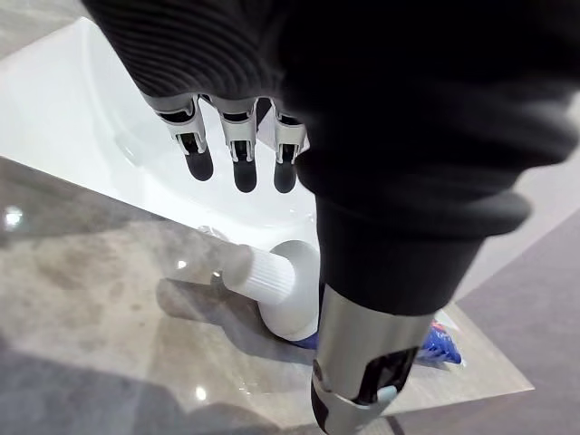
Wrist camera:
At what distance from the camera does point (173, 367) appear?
around 4.0 inches
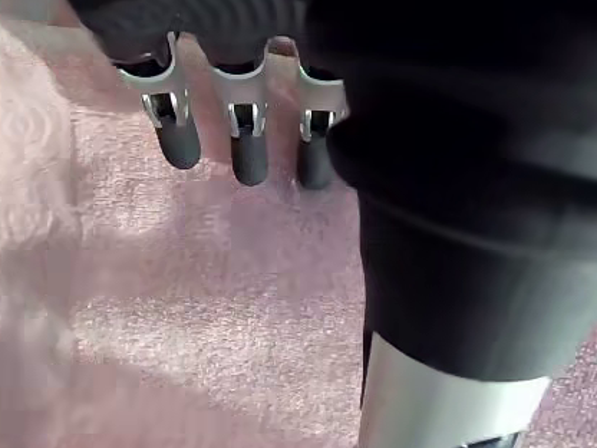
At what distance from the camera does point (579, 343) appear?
around 2.6 inches
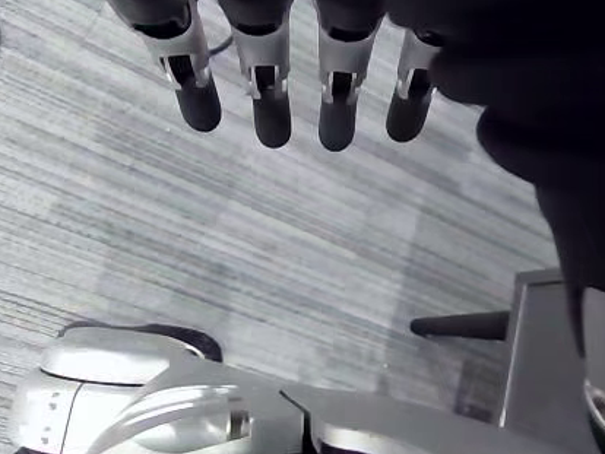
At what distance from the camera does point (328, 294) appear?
around 27.7 inches
